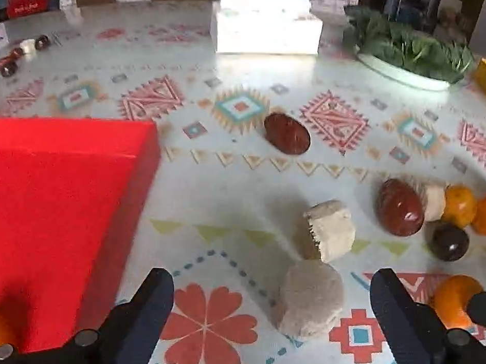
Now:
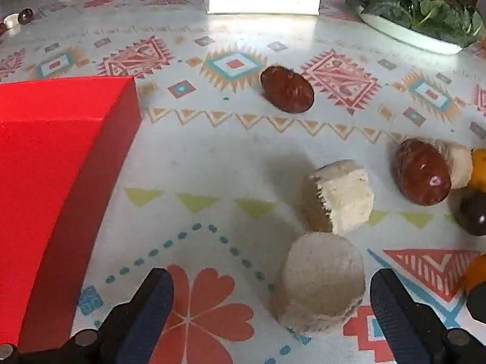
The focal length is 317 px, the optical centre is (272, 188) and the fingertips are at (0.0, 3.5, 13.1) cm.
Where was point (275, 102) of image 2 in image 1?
[277, 145]
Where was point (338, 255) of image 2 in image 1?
[324, 278]
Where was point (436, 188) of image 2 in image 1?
[411, 222]
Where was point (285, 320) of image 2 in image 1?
[282, 328]
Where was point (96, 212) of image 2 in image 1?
[126, 239]
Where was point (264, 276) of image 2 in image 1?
[266, 293]
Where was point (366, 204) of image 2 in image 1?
[349, 236]
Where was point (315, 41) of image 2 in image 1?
[313, 82]
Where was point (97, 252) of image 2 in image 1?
[128, 273]
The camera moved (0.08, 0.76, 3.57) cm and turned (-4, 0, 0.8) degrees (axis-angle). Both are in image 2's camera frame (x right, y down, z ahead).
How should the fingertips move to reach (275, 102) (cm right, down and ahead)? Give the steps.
In image 1: (277, 145)
Lens distortion: too large to triangulate
Depth by eye ~ 20.9 cm
Right of the camera = (x - centre x) * depth / focal length = (275 - 272) * 20.9 / 317 = 0.2 cm
Down from the camera = (y - centre y) * depth / focal length = (102 - 188) * 20.9 / 317 = -5.7 cm
From the fingertips = (right, down, depth) - fingertips = (0.2, -5.7, 20.9) - (0.0, 3.5, 13.1) = (0.2, -9.2, 7.8) cm
Between the fingers? no
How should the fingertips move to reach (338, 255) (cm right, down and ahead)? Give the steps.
In image 1: (324, 278)
Lens distortion: small
Without the rotation = (324, 278) rotated by (4, 0, -0.8) degrees = (324, 254)
Disparity in x = 324 - 338 = -14 px
Pixels from centre = 324 - 272 = 52 px
Depth = (focal length * move right - pixels from centre * move ahead) / disparity = (317 * 0.08 - 52 * 3.57) / (-14) = (25.36 - 185.64) / (-14) = -160.28 / (-14) = 11.4 cm
Right of the camera = (x - centre x) * depth / focal length = (338 - 272) * 11.4 / 317 = 2.4 cm
Down from the camera = (y - centre y) * depth / focal length = (255 - 188) * 11.4 / 317 = 2.4 cm
From the fingertips = (right, down, depth) - fingertips = (2.4, 2.4, 11.4) - (0.0, 3.5, 13.1) = (2.4, -1.1, -1.7) cm
Between the fingers? maybe
